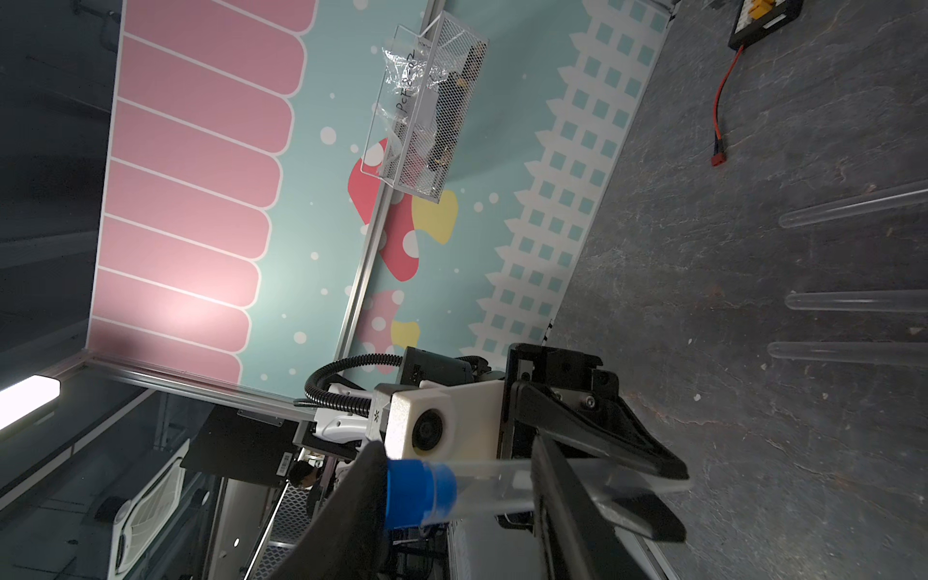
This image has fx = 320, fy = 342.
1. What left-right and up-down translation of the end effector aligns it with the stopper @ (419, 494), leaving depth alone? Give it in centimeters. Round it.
left 1 cm and down 0 cm
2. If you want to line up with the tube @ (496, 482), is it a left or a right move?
right
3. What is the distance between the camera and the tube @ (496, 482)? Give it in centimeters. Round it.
about 11 cm
